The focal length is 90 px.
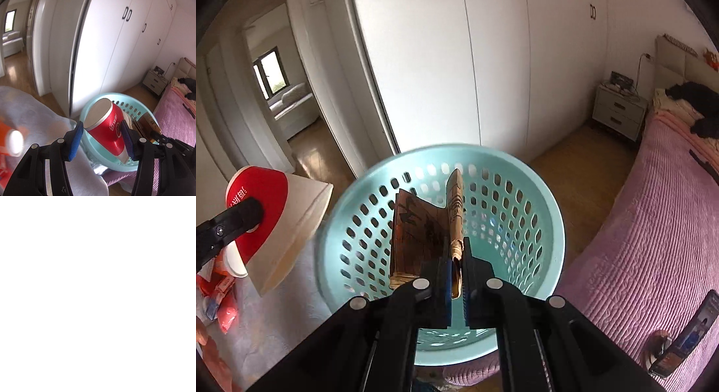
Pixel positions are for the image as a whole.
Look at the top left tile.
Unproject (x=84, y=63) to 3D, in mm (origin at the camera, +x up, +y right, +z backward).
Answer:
(217, -87, -559)

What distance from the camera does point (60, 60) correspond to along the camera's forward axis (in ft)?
2.010

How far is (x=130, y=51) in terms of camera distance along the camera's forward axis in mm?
835

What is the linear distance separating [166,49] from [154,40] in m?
0.729

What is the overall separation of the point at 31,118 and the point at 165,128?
0.718 metres

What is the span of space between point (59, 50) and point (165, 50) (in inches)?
79.96

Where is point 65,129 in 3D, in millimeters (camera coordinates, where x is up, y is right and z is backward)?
(-66, -70, -179)

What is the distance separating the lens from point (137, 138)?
7.5 cm

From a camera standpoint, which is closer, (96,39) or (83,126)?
(83,126)

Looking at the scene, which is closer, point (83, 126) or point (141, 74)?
point (83, 126)

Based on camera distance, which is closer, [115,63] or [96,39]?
[96,39]

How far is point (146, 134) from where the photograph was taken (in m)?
0.192

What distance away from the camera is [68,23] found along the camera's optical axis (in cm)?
39.9

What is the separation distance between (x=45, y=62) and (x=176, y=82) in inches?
75.63

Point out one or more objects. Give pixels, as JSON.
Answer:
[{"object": "light blue perforated basket", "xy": [87, 108]}]

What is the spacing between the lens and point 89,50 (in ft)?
1.671

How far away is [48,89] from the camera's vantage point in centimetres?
112.1

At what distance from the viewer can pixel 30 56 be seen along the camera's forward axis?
28.57 inches
